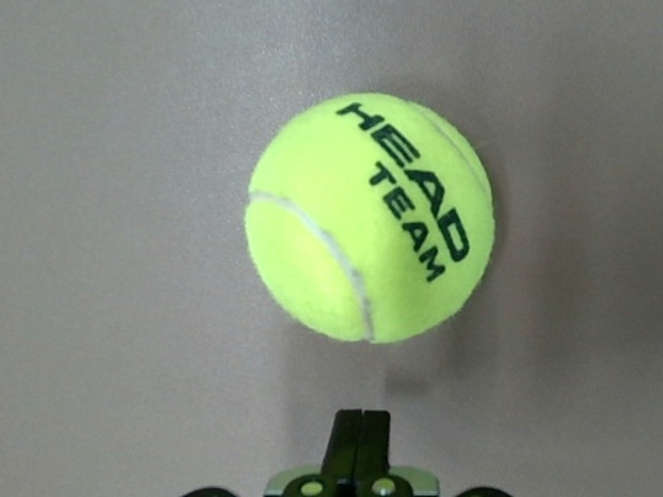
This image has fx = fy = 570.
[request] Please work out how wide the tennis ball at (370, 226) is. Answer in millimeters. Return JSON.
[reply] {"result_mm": 57}
